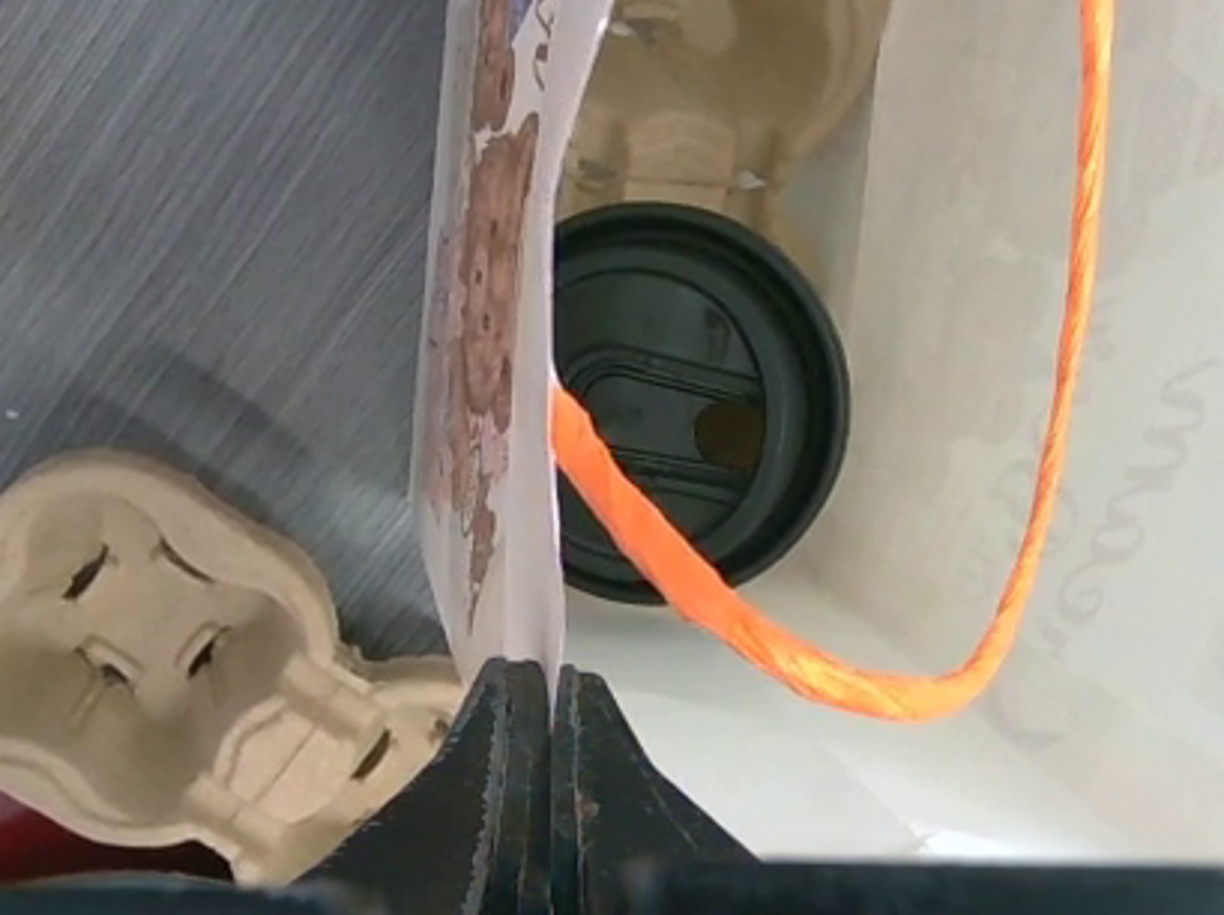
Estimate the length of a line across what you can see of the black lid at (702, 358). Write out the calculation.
True span ≈ 7.8 cm
Edge pixels: (600, 209), (812, 517)
Span in pixels = sqrt((812 - 600)^2 + (517 - 209)^2) = 374 px
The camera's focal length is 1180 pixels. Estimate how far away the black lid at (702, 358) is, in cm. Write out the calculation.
Depth = focal length * true span / span in pixels = 1180 * 7.8 / 374 = 24.6 cm
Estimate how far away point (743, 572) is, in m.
0.248
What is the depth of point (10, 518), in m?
0.310
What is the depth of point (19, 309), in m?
0.349
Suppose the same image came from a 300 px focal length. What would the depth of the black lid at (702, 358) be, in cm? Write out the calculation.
Depth = focal length * true span / span in pixels = 300 * 7.8 / 374 = 6.3 cm
